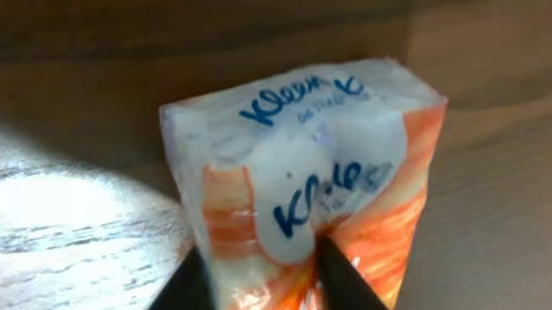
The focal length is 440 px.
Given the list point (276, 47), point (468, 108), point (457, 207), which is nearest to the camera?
point (276, 47)

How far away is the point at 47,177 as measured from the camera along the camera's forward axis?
8.8cm

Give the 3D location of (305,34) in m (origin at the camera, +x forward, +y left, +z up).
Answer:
(0.093, -0.006, 0.026)

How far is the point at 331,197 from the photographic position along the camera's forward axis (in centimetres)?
8.2

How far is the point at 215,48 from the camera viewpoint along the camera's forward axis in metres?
0.087

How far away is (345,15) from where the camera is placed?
0.308ft

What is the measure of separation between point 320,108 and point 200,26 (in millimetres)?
28

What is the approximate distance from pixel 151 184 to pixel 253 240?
1.35 inches

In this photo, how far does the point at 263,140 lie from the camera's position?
7.4 cm

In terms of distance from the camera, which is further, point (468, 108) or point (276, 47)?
point (468, 108)

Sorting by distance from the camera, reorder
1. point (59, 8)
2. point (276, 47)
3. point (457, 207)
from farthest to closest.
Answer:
point (457, 207)
point (276, 47)
point (59, 8)

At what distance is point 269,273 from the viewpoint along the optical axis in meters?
0.081

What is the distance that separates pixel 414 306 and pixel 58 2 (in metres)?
0.165

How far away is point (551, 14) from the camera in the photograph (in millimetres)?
118

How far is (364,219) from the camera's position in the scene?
0.089 m

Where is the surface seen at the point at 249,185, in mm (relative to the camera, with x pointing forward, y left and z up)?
(71, 4, -5)

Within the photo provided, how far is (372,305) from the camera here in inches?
2.74

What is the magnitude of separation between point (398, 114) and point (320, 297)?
3.9cm

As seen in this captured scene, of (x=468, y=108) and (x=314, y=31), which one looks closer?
(x=314, y=31)

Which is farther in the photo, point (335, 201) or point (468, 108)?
point (468, 108)

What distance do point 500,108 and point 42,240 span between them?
128 mm

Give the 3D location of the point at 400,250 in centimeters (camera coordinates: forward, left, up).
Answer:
(10.0, -2.8, -2.1)
